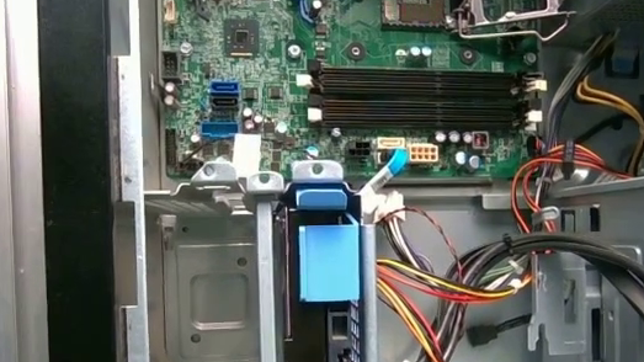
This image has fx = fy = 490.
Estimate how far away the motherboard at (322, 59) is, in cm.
31.3
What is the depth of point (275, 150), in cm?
30.0
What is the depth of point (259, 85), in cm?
29.9
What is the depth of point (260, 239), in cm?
16.7
